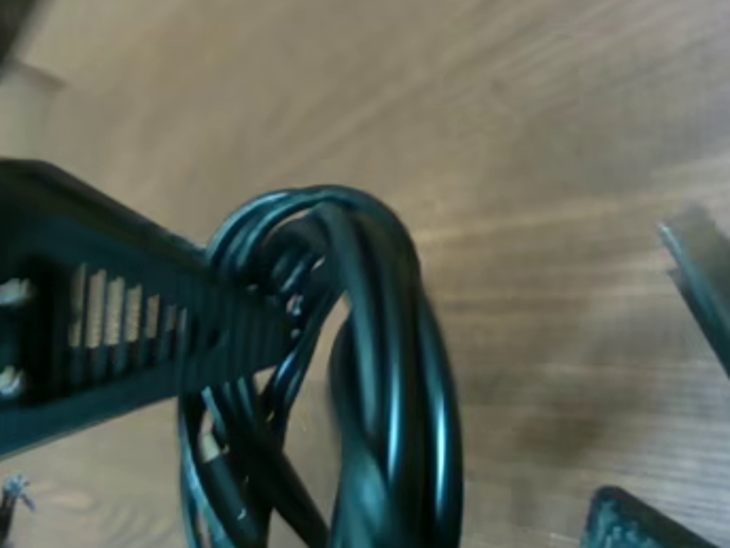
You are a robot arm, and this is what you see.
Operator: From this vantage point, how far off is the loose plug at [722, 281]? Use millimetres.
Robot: 236 mm
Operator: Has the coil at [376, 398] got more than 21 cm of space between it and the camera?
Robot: no
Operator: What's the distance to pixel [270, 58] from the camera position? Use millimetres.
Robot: 513 mm
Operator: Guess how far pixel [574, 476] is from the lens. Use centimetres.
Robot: 25.5 cm
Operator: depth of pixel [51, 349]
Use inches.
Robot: 5.8 in
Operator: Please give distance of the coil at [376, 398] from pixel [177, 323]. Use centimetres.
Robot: 6.9 cm
